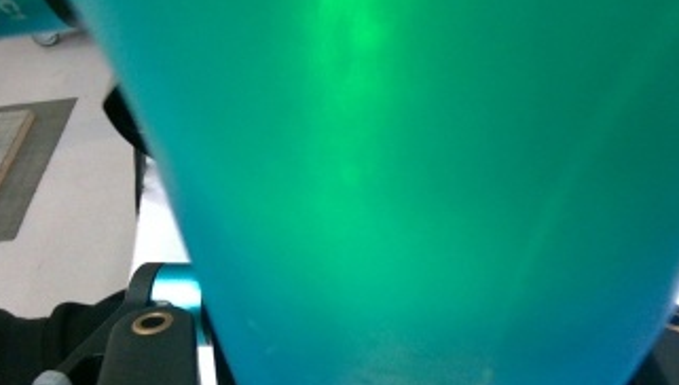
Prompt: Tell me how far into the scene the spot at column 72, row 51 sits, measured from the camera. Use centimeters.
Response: about 171.2 cm

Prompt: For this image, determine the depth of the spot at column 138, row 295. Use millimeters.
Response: about 88 mm

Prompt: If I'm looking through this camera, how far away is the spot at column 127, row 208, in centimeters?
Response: about 114.4 cm

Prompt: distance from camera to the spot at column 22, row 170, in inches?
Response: about 49.9 in

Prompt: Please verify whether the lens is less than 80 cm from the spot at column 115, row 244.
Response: no

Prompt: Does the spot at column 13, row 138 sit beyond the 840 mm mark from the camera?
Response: yes

